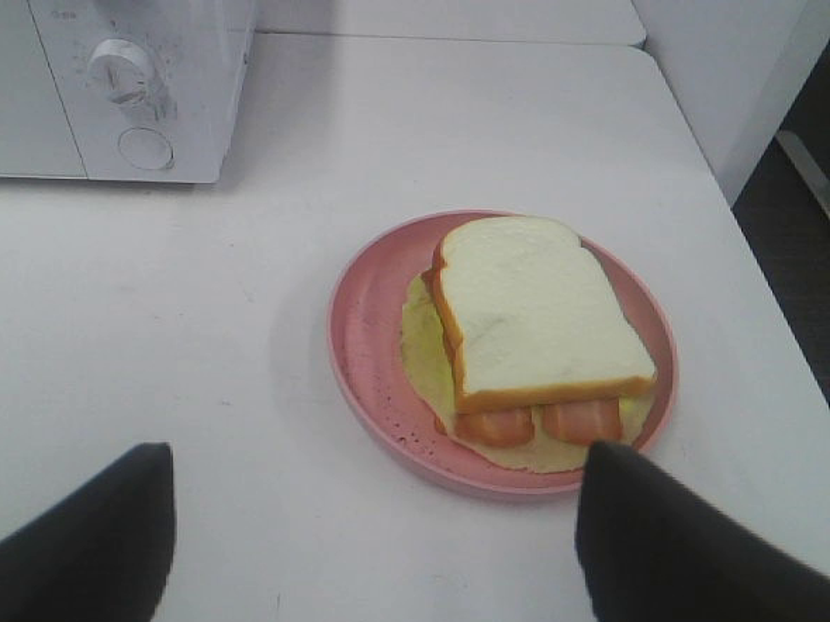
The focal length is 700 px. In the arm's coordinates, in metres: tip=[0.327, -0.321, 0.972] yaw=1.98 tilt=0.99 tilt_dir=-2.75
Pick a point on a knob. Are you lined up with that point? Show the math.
Knob: at (121, 69)
Spot straight below the gripper: below the image
Offset right in the image: about -0.144 m
Offset up in the image: about 0.322 m
Image right, in the arm's axes = (cos(yaw), sin(yaw)) = (cos(1.98), sin(1.98)) = (-0.398, 0.917)
Image up, in the arm's axes = (-sin(yaw), cos(yaw)) = (-0.917, -0.398)
Move = offset right * image right + offset up * image up = -0.144 * (-0.398, 0.917) + 0.322 * (-0.917, -0.398) = (-0.238, -0.260) m
New position = tip + move = (0.327, -0.321) + (-0.238, -0.260) = (0.089, -0.581) m
Distance to move = sqrt((-0.238)^2 + (-0.260)^2) = 0.352 m
Lined up (within 0.02 m)? 0.352 >= 0.02, so no
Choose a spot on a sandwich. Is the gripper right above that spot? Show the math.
Sandwich: at (528, 365)
Spot straight below the gripper: below the image
Offset right in the image: about 0.093 m
Offset up in the image: about 0.151 m
Image right, in the arm's axes = (cos(yaw), sin(yaw)) = (cos(1.98), sin(1.98)) = (-0.398, 0.917)
Image up, in the arm's axes = (-sin(yaw), cos(yaw)) = (-0.917, -0.398)
Move = offset right * image right + offset up * image up = 0.093 * (-0.398, 0.917) + 0.151 * (-0.917, -0.398) = (-0.175, 0.025) m
New position = tip + move = (0.327, -0.321) + (-0.175, 0.025) = (0.152, -0.296) m
Distance to move = sqrt((-0.175)^2 + 0.025^2) = 0.177 m
Lined up (within 0.02 m)? 0.177 >= 0.02, so no
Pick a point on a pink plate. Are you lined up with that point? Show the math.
Pink plate: at (369, 296)
Spot straight below the gripper: below the image
Offset right in the image: about 0.010 m
Offset up in the image: about 0.228 m
Image right, in the arm's axes = (cos(yaw), sin(yaw)) = (cos(1.98), sin(1.98)) = (-0.398, 0.917)
Image up, in the arm's axes = (-sin(yaw), cos(yaw)) = (-0.917, -0.398)
Move = offset right * image right + offset up * image up = 0.010 * (-0.398, 0.917) + 0.228 * (-0.917, -0.398) = (-0.213, -0.082) m
New position = tip + move = (0.327, -0.321) + (-0.213, -0.082) = (0.114, -0.403) m
Distance to move = sqrt((-0.213)^2 + (-0.082)^2) = 0.228 m
Lined up (within 0.02 m)? 0.228 >= 0.02, so no
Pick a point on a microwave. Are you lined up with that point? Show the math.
Microwave: at (93, 90)
Spot straight below the gripper: below the image
Offset right in the image: about -0.170 m
Offset up in the image: about 0.335 m
Image right, in the arm's axes = (cos(yaw), sin(yaw)) = (cos(1.98), sin(1.98)) = (-0.398, 0.917)
Image up, in the arm's axes = (-sin(yaw), cos(yaw)) = (-0.917, -0.398)
Move = offset right * image right + offset up * image up = -0.170 * (-0.398, 0.917) + 0.335 * (-0.917, -0.398) = (-0.240, -0.289) m
New position = tip + move = (0.327, -0.321) + (-0.240, -0.289) = (0.087, -0.610) m
Distance to move = sqrt((-0.240)^2 + (-0.289)^2) = 0.376 m
Lined up (within 0.02 m)? 0.376 >= 0.02, so no
